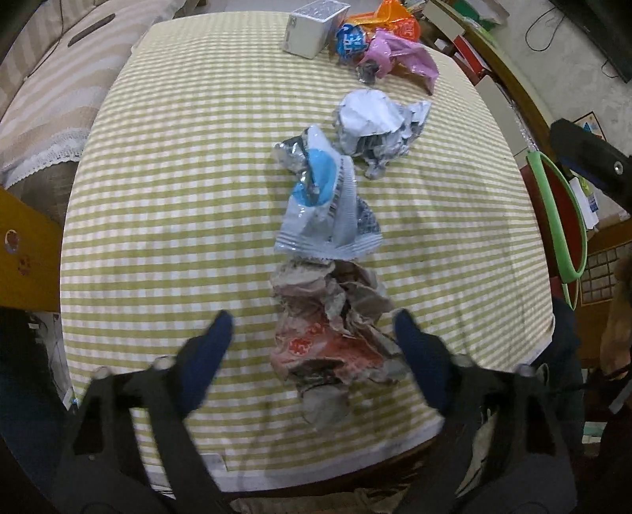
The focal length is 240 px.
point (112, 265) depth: 117mm
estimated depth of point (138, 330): 113mm
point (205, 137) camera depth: 154mm
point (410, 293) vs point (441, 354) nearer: point (441, 354)
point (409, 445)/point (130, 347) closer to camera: point (130, 347)
